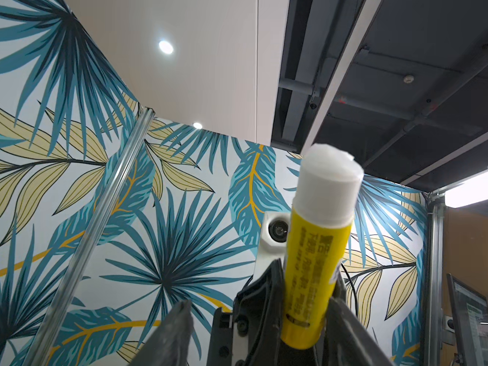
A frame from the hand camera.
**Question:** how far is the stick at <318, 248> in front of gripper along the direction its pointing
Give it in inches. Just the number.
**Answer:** 0.4

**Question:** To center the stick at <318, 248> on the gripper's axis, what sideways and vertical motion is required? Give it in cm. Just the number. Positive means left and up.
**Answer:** (-2.3, 2.0)

